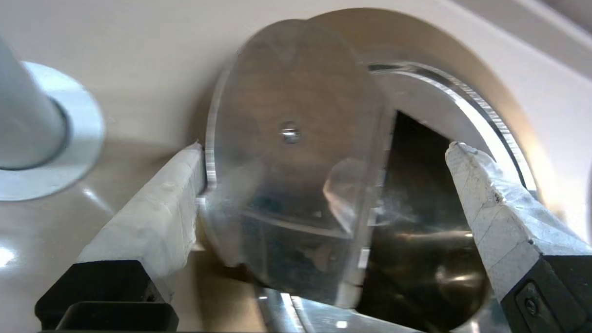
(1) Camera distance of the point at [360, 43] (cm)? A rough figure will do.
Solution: The point at [360, 43] sits about 21 cm away.
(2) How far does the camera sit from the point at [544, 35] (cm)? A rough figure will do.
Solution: 29 cm.
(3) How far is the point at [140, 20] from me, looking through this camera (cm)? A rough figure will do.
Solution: Estimated at 17 cm.
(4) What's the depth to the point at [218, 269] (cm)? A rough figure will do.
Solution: Depth: 16 cm.
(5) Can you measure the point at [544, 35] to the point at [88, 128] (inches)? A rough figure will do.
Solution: About 15 in, straight-line.
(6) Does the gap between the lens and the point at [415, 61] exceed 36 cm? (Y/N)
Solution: N
